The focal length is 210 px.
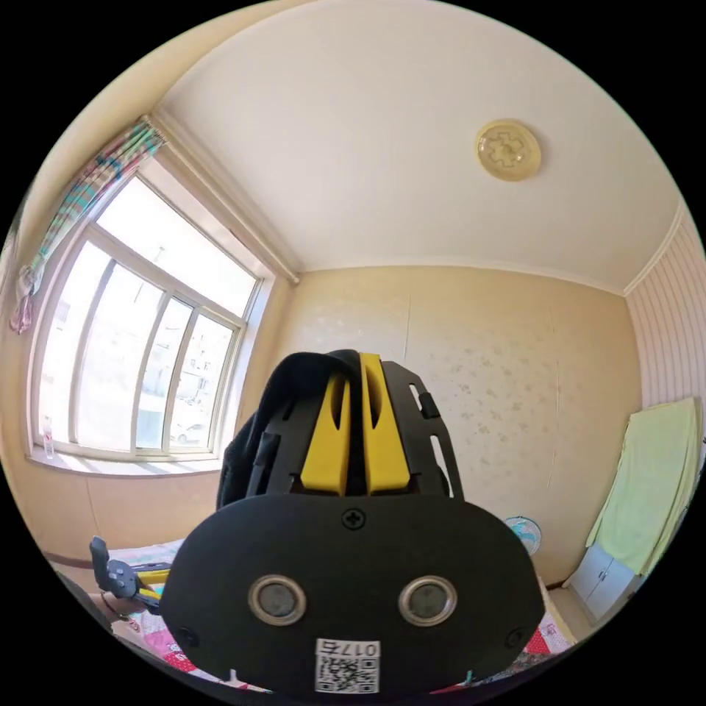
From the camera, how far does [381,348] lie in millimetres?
1692

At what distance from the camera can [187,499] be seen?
42.25 inches

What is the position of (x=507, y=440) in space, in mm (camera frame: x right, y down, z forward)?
(1137, 595, 1180)

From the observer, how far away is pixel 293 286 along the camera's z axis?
2.246m

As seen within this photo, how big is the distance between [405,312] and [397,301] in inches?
5.29

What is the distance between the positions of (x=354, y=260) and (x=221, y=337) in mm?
1532

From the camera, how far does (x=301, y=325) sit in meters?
2.047

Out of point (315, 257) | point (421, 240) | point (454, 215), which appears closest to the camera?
point (454, 215)

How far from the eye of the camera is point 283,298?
7.012 feet

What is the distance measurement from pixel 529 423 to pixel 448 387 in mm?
725

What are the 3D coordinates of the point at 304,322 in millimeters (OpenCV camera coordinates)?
(-476, -370, 2046)

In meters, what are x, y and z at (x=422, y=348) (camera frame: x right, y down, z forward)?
(0.568, -0.085, 1.580)

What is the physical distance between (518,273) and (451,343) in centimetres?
102.0

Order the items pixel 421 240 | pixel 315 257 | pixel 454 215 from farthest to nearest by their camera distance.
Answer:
pixel 315 257, pixel 421 240, pixel 454 215

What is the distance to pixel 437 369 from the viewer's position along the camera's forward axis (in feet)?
4.921

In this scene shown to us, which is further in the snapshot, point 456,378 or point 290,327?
point 290,327

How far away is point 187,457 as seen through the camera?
4.254 feet

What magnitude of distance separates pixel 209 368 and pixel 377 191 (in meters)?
2.035

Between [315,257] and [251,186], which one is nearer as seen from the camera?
[251,186]

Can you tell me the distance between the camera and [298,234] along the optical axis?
1748 millimetres

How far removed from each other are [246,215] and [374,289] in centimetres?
139.0

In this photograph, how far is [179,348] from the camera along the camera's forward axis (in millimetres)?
1337

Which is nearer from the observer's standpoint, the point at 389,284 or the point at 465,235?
the point at 465,235
